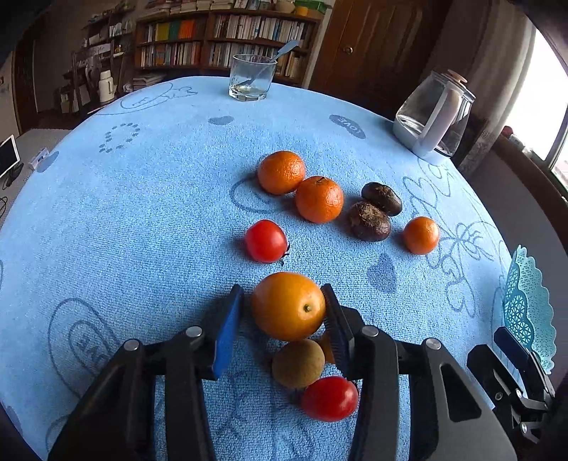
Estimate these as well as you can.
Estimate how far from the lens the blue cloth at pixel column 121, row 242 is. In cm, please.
12.2 cm
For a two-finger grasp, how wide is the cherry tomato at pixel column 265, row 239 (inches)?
1.0 in
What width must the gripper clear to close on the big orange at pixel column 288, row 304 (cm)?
3.6 cm
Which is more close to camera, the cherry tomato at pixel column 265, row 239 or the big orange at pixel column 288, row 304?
the big orange
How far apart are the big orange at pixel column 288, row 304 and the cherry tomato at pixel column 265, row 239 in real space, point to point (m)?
0.049 m
